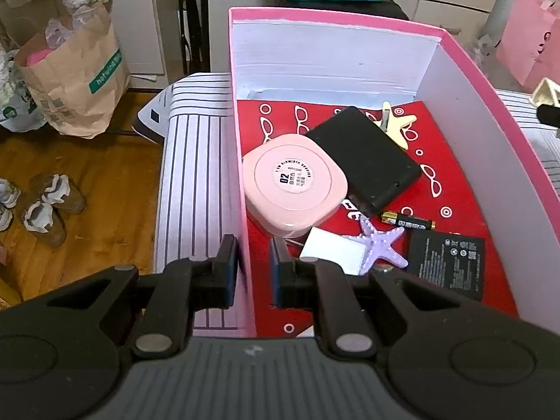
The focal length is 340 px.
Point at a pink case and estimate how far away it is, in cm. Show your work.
Pixel: (293, 184)
Edge pixels: (256, 148), (322, 221)
Size in the image = √((322 - 256)² + (221 - 148)²) = 98 px
Actual size ≈ 7.3 cm
Distance from the camera = focal length · actual size / size in the image = 340 · 7.3 / 98 = 25.3 cm
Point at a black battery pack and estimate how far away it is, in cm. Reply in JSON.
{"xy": [449, 261], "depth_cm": 20.9}
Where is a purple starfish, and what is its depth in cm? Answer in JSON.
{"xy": [378, 242], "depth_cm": 22.8}
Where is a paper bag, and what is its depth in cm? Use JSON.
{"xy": [78, 85], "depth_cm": 84.6}
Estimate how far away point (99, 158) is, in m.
1.131
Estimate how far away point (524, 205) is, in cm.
18.5
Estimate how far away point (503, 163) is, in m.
0.209
